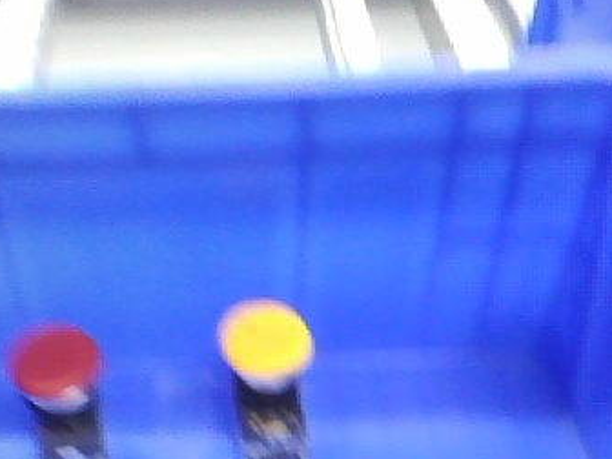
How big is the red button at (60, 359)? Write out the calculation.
Physical size ≈ 3.7 cm
Opposite edges: (11, 374), (98, 348)
Size in the image = sqrt((98 - 11)^2 + (374 - 348)^2) = 91 px
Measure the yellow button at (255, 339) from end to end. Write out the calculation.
Physical size ≈ 3.9 cm
Opposite edges: (221, 339), (312, 339)
Size in the image = 312 - 221 = 91 px
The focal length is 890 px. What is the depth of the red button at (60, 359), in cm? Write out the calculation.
Distance = focal length * physical size / size in the image = 890 * 3.7 / 91 = 36.2 cm
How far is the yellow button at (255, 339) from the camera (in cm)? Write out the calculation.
Distance = focal length * physical size / size in the image = 890 * 3.9 / 91 = 38.1 cm
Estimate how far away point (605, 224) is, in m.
0.393
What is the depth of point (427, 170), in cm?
39.2
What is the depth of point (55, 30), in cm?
93.4
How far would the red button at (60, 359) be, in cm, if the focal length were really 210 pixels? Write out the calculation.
Distance = focal length * physical size / size in the image = 210 * 3.7 / 91 = 8.5 cm
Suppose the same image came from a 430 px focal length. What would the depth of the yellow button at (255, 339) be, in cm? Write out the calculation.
Distance = focal length * physical size / size in the image = 430 * 3.9 / 91 = 18.4 cm
